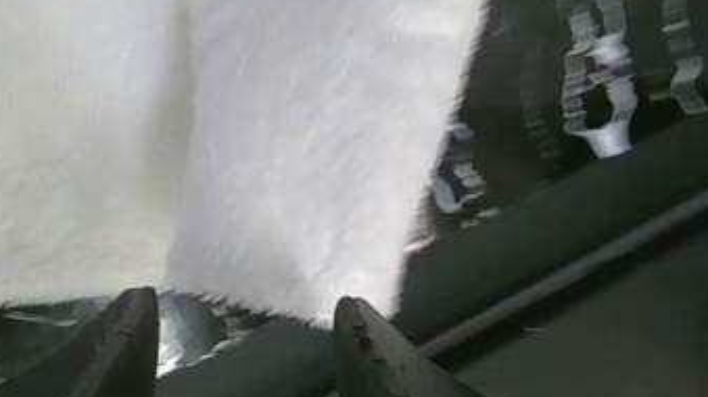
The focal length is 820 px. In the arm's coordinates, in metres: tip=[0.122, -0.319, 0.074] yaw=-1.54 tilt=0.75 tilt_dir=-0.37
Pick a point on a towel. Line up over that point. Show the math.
Towel: pixel (46, 53)
Going straight down, the gripper lands at: (170, 254)
Offset right in the picture ≈ -0.028 m
Offset up in the picture ≈ 0.049 m
Picture right, in the arm's axes = (cos(yaw), sin(yaw)) = (cos(-1.54), sin(-1.54)) = (0.031, -1.000)
Picture up, in the arm's axes = (-sin(yaw), cos(yaw)) = (1.000, 0.031)
Move = offset right * picture right + offset up * picture up = -0.028 * (0.031, -1.000) + 0.049 * (1.000, 0.031) = (0.048, 0.030) m
Target = tip + move = (0.122, -0.319) + (0.048, 0.030) = (0.170, -0.289) m
Distance to move = sqrt(0.048^2 + 0.030^2) = 0.057 m
Lined up before moving (within 0.02 m)? 0.057 >= 0.02, so no
